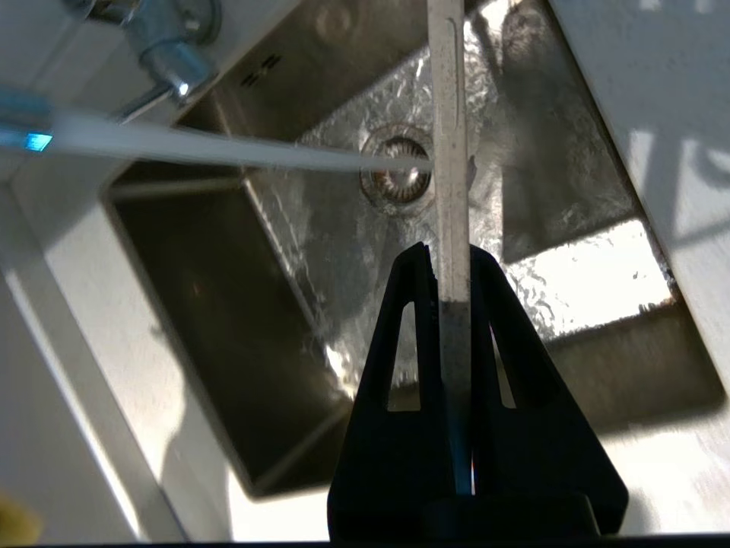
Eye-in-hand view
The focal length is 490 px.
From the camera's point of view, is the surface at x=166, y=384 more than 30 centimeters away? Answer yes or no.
yes
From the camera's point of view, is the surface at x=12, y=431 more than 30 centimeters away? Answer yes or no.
yes
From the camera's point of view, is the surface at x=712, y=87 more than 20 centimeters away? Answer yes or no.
yes
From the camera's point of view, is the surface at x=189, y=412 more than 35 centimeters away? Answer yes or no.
yes
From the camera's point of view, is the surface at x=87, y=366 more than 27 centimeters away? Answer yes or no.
yes
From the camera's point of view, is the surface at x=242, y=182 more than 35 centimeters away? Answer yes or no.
yes
